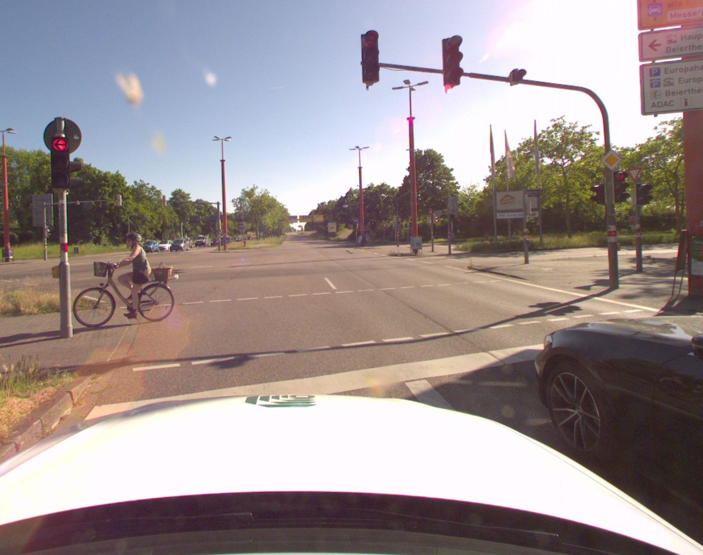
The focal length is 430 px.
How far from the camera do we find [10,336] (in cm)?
620

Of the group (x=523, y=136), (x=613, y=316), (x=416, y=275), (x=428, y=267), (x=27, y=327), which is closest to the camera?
(x=613, y=316)

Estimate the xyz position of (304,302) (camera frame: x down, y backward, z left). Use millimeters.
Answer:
(574, -10071, 1163)

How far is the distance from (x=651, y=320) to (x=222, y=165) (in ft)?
154

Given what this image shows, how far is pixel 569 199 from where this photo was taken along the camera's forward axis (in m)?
40.6

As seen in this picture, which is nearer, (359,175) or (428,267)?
(428,267)

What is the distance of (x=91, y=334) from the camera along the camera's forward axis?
6484 mm

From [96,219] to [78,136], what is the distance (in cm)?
6772

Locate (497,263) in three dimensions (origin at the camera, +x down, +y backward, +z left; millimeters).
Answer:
(-757, -22184, -6769)

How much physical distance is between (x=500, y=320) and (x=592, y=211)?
69.9 meters

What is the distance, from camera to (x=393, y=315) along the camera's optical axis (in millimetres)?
8633

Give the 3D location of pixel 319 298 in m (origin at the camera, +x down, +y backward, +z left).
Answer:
(0.50, -10.74, 0.85)

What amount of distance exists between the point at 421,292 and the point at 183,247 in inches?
1674

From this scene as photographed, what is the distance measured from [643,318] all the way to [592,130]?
40.6 metres

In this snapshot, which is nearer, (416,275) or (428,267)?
(416,275)

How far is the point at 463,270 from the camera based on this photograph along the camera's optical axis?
18.6m

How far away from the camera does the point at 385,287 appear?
12982mm

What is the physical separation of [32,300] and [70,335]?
11.5 feet

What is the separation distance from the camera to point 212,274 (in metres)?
17.0

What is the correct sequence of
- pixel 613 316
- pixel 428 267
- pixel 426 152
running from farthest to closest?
pixel 426 152
pixel 428 267
pixel 613 316

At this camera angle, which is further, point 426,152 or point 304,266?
point 426,152

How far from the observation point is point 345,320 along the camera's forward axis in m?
8.02

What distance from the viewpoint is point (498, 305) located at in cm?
997
